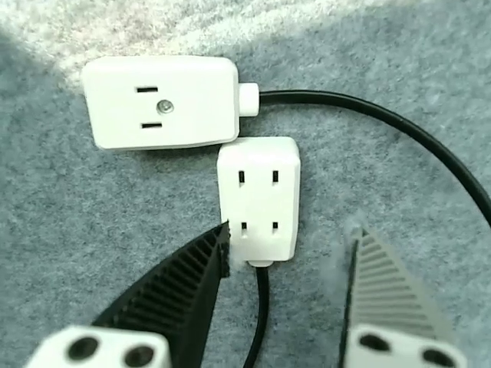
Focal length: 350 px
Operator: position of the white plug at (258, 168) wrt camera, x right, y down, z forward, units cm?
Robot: (0.4, -0.6, 12.4)
